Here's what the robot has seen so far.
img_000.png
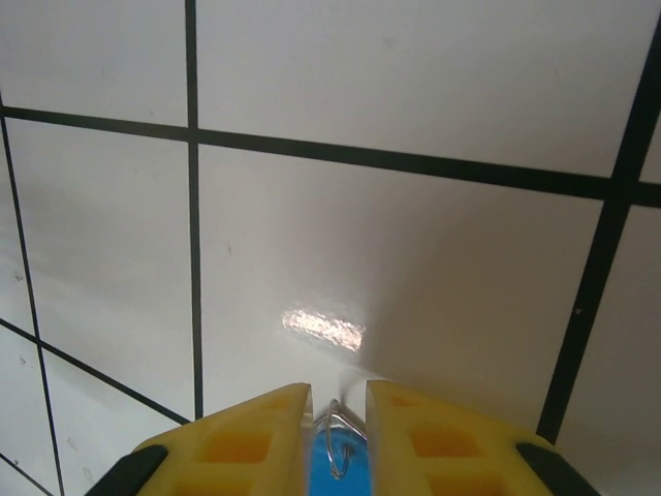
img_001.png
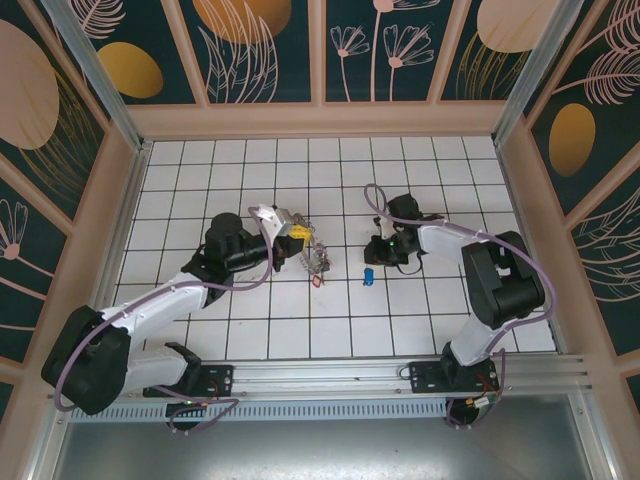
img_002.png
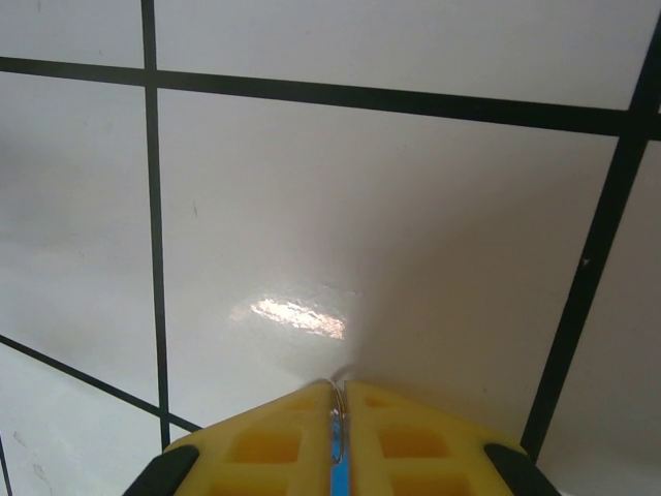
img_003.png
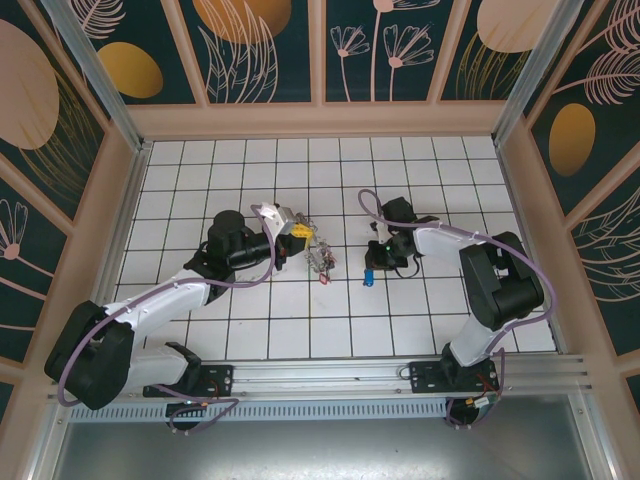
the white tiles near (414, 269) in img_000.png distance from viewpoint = 9 centimeters
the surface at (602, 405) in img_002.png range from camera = 8 centimeters
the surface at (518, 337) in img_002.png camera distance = 8 centimeters
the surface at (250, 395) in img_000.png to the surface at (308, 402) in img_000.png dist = 4 centimeters
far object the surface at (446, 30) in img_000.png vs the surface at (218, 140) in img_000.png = the surface at (218, 140) in img_000.png
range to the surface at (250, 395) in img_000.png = 13 centimeters
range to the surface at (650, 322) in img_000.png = 7 centimeters
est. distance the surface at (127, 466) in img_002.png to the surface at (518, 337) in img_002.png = 14 centimeters
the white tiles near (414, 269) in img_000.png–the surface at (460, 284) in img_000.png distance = 1 centimeter
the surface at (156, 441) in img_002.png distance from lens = 14 centimeters
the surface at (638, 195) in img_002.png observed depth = 7 centimeters
